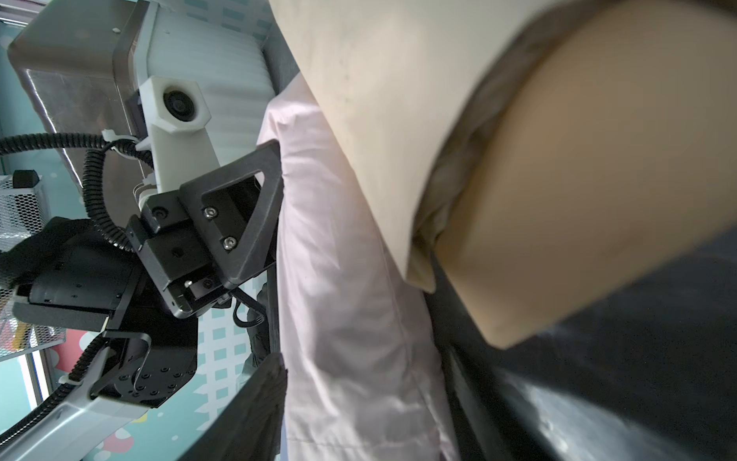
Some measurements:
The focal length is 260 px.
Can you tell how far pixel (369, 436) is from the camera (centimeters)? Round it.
8 cm
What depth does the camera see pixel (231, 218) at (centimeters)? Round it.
17 cm
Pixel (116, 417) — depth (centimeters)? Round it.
24 cm
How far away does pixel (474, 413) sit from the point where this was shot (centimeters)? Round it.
7 cm
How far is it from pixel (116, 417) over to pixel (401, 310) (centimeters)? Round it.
31 cm
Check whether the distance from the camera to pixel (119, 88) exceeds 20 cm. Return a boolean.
true
